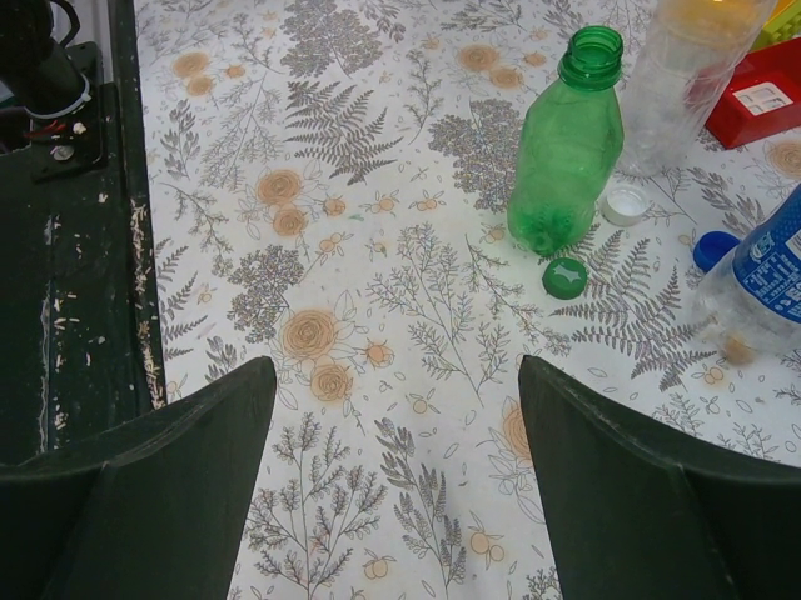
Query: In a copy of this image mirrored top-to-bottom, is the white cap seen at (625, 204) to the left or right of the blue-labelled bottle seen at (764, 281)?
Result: Left.
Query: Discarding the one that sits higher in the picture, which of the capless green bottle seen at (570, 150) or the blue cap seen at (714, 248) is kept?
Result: The blue cap.
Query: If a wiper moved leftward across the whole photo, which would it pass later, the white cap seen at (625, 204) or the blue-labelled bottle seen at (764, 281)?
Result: The white cap.
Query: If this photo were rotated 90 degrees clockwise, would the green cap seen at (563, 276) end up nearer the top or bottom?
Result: Bottom.
